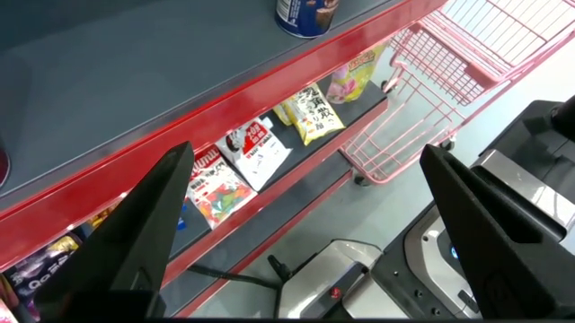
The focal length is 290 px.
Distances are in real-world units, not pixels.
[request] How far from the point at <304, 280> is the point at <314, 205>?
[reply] Approx. 0.340 m.
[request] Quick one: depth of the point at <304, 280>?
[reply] Approx. 0.902 m.
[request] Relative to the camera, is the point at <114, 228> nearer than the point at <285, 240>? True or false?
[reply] True.
